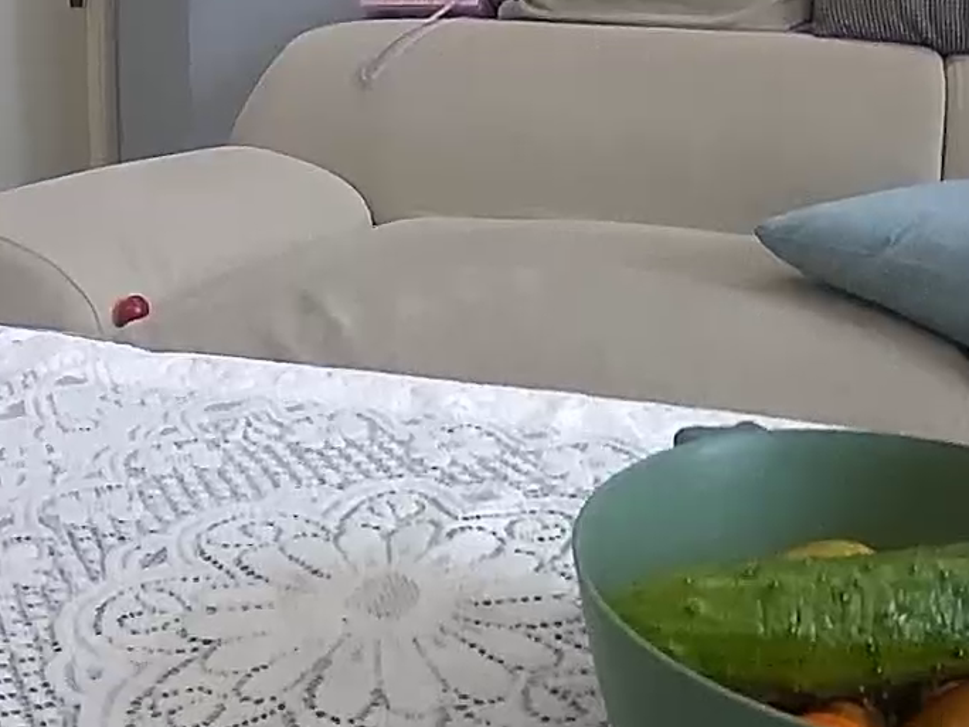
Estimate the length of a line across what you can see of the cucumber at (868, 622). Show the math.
Actual size ≈ 3.6 cm
Edges: (863, 556), (874, 692)
Apparent size = √((874 − 863)² + (692 − 556)²) = 136 px
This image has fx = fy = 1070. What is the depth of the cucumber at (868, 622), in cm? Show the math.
Distance from the camera = focal length × actual size / apparent size = 1070 × 3.6 / 136 = 28.3 cm
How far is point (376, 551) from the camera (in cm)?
45.3
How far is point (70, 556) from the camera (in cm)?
43.7
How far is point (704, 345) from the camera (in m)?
0.767
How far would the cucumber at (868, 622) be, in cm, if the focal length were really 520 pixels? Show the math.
Distance from the camera = focal length × actual size / apparent size = 520 × 3.6 / 136 = 13.8 cm
